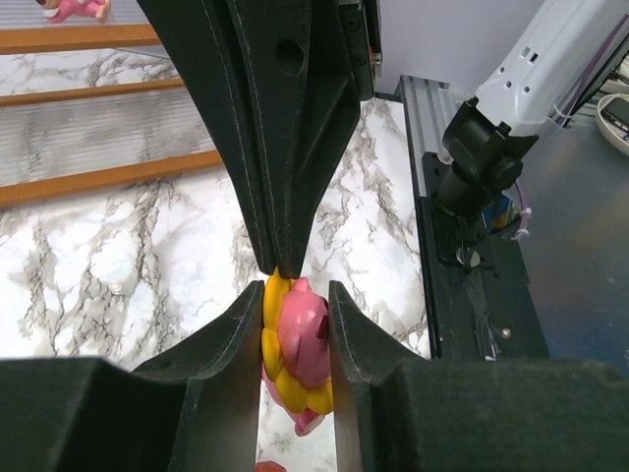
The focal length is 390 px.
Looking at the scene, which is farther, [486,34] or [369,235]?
[486,34]

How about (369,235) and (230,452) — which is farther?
(369,235)

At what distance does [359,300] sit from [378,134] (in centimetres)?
29.7

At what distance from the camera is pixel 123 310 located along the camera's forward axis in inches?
14.33

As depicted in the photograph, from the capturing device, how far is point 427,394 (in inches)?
1.26

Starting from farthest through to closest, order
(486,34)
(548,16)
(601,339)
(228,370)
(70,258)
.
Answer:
(486,34) → (601,339) → (70,258) → (548,16) → (228,370)

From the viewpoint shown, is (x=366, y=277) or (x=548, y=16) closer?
(x=548, y=16)

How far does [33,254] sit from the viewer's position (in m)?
0.383

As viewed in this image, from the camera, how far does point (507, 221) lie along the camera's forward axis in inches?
20.57

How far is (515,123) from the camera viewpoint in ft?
1.224

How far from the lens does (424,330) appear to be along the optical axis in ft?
1.328

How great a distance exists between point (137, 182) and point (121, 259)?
11.0cm

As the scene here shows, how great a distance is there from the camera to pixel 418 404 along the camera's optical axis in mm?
33

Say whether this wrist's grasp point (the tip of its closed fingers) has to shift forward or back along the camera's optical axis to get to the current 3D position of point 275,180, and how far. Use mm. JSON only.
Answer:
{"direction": "back", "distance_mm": 22}

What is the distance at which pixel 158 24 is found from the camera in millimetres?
106

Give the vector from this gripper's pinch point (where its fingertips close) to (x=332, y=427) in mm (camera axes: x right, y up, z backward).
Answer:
(20, -143, -184)

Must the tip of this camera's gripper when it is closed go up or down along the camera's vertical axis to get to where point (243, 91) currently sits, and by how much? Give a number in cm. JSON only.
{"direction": "up", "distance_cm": 6.4}

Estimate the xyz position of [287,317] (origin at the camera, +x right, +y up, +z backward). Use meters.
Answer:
(-0.010, -0.026, -0.134)

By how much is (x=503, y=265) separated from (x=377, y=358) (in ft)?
1.485

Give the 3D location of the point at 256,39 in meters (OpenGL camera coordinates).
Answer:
(-0.017, 0.055, -0.104)

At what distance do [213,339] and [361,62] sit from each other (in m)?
0.112

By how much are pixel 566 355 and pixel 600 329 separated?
0.218ft

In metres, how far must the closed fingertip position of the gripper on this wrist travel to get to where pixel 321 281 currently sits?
0.273

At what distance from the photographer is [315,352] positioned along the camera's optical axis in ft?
0.433

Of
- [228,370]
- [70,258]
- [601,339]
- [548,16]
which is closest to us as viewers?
[228,370]

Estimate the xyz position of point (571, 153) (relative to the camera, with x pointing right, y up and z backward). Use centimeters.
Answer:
(42.9, 14.6, -64.3)

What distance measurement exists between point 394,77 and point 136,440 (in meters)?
0.754
